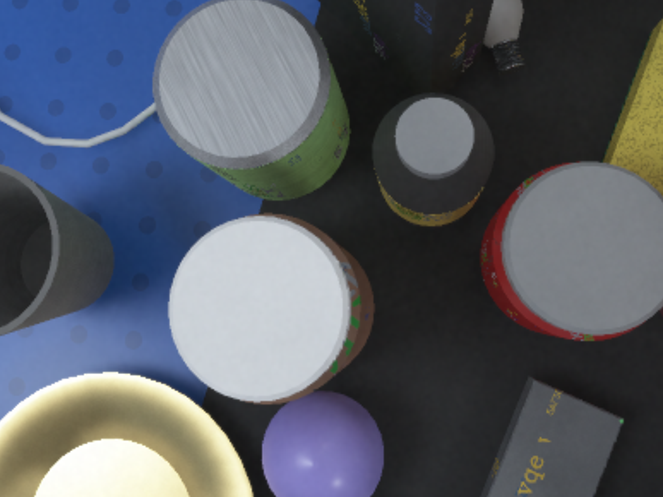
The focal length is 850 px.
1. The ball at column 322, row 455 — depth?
Roughly 37.8 centimeters.
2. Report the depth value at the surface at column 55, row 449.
Estimated at 44.0 centimeters.
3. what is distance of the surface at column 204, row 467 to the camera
Estimated at 42.8 centimeters.
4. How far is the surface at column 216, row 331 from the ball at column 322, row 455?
Roughly 9.8 centimeters.
